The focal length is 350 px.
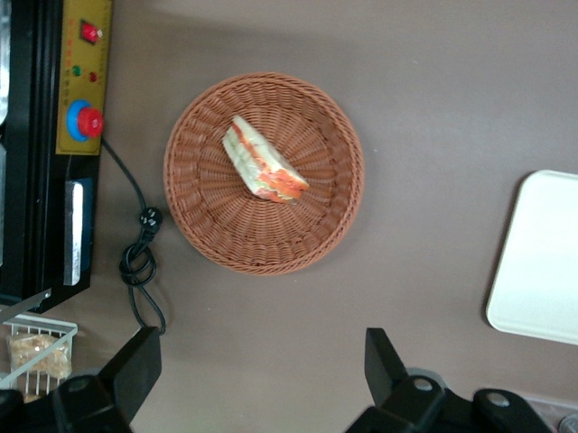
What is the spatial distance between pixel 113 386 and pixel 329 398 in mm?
586

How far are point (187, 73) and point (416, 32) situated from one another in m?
0.351

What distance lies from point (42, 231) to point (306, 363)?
455mm

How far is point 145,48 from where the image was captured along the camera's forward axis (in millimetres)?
541

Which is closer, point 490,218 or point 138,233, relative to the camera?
point 490,218

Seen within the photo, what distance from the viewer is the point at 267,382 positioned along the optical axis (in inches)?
24.53

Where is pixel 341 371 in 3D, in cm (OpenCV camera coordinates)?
(8.8, 26.3, 61.0)

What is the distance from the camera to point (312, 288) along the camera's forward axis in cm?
58.8

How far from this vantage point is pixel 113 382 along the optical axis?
0.111 metres

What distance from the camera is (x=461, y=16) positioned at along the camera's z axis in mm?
505

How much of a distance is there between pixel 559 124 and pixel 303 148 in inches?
15.09

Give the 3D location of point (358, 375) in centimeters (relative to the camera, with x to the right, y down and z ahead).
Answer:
(11.8, 27.0, 61.0)

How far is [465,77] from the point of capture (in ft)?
1.700

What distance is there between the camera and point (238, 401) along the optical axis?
2.076 ft

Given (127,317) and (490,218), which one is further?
(127,317)

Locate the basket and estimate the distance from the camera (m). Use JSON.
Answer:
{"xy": [209, 234], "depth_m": 0.548}

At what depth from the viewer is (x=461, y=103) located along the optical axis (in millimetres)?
524

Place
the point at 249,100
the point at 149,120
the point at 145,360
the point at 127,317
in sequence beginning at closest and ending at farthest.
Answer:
the point at 145,360 → the point at 249,100 → the point at 149,120 → the point at 127,317
